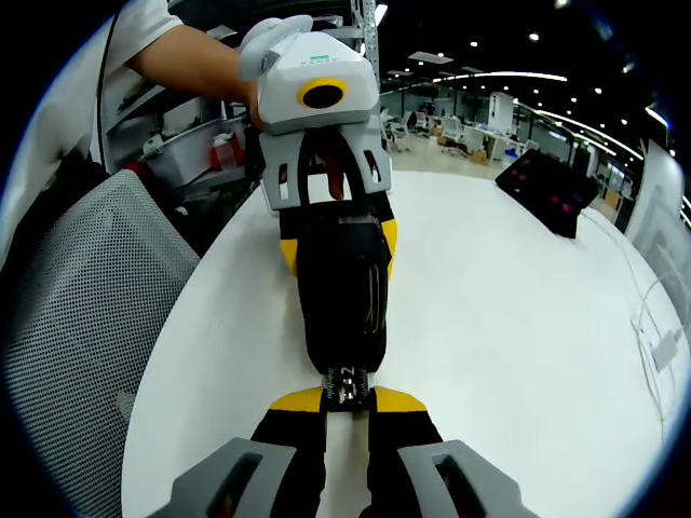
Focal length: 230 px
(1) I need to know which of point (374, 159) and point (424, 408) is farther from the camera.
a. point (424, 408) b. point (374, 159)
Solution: b
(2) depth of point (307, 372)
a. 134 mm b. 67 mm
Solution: a
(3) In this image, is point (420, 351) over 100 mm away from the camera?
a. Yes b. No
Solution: a
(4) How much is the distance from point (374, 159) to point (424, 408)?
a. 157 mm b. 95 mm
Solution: a
